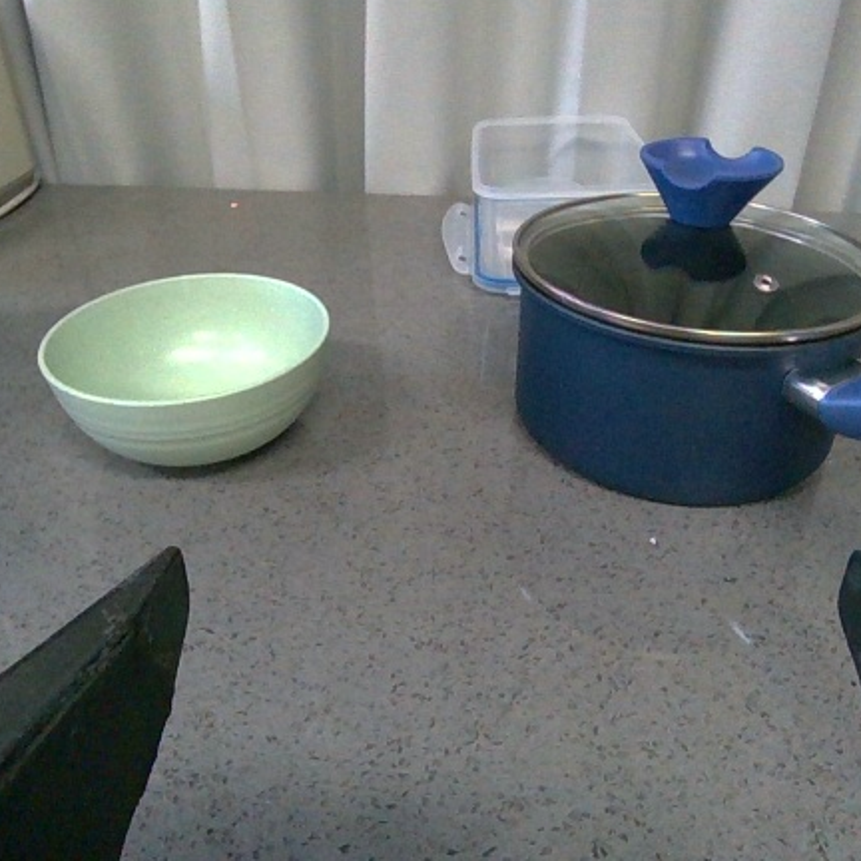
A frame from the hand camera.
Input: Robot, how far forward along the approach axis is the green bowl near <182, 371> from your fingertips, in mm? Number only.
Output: 300
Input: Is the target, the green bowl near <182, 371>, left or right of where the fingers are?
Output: left
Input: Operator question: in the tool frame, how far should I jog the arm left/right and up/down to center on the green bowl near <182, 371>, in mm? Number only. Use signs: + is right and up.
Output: -145, -135
